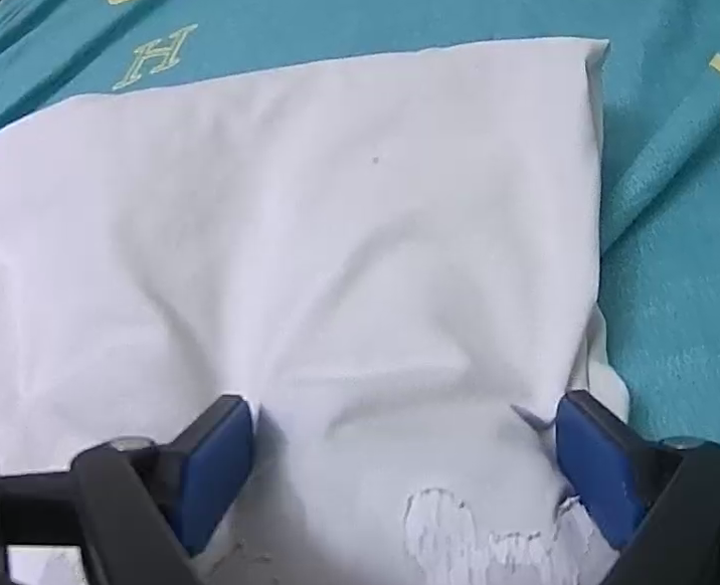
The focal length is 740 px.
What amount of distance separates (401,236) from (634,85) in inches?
5.66

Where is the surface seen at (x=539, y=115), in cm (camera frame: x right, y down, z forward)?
(4.7, -4.6, 18.9)

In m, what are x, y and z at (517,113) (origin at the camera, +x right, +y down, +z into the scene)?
(0.042, -0.047, 0.191)

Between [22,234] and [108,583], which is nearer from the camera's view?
[108,583]

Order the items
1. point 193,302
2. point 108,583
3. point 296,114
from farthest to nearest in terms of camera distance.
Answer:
point 296,114, point 193,302, point 108,583

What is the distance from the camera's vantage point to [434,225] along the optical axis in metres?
0.177

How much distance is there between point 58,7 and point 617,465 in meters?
0.571

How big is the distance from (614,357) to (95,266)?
14.6 centimetres

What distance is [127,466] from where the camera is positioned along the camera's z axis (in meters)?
0.093

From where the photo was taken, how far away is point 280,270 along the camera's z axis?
0.183 metres

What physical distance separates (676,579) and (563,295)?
100 mm

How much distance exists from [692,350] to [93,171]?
18.6 centimetres

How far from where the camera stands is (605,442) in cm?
11.1

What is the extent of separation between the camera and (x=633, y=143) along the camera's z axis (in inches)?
9.66

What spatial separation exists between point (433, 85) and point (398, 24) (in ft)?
0.490

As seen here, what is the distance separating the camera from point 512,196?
0.177 m

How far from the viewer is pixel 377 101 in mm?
208

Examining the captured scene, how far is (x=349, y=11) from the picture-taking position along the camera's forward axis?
0.364 metres

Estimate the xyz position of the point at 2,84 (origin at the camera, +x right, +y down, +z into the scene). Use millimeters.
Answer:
(-252, -140, 467)

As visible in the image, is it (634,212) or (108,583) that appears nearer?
(108,583)

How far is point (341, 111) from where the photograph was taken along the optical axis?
0.688ft

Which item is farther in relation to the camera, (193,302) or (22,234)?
(22,234)

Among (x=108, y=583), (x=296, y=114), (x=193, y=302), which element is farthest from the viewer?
(x=296, y=114)
